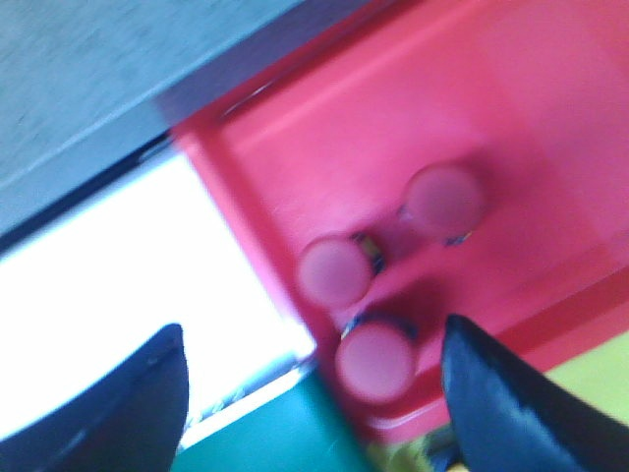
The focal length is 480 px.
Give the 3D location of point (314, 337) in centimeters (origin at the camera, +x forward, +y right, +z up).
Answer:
(28.7, 0.2, -6.7)

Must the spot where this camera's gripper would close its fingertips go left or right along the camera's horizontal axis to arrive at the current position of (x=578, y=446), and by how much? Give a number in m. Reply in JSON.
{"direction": "right", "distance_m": 0.032}

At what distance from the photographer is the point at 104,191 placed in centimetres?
34.8

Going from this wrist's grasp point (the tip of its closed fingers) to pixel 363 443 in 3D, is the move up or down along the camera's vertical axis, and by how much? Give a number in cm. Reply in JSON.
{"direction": "down", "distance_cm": 8.3}

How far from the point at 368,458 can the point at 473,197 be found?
14.3 cm

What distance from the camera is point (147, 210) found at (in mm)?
342

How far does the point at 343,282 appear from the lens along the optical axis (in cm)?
23.7

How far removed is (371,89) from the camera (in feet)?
1.036

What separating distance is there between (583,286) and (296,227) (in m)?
0.176

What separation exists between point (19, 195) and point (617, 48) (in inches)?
14.08

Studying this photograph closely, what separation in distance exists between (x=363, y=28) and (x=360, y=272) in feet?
0.553

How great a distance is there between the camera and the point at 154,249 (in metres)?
0.339

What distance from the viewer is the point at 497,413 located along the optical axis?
8.6 cm

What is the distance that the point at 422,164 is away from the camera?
307 millimetres

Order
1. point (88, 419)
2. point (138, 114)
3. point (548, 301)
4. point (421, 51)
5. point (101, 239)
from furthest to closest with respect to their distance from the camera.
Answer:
1. point (101, 239)
2. point (421, 51)
3. point (548, 301)
4. point (138, 114)
5. point (88, 419)

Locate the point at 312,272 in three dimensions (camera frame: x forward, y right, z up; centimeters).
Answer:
(23.9, 0.0, -2.4)

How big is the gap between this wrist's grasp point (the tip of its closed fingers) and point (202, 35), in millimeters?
183

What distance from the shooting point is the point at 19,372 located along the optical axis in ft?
1.154

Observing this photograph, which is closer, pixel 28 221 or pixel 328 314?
pixel 328 314

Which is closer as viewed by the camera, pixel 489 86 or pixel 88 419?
pixel 88 419

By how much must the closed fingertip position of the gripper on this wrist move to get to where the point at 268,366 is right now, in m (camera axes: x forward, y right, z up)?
(0.204, -0.031, -0.062)

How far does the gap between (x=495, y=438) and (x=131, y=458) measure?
2.49 inches

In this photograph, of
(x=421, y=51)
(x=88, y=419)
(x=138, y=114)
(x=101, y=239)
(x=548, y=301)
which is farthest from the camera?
(x=101, y=239)

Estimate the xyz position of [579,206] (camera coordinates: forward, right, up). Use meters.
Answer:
(0.289, 0.159, 0.010)

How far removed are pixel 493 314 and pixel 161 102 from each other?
0.225 meters

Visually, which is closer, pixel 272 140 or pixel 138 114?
pixel 138 114

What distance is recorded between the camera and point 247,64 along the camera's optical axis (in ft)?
0.848
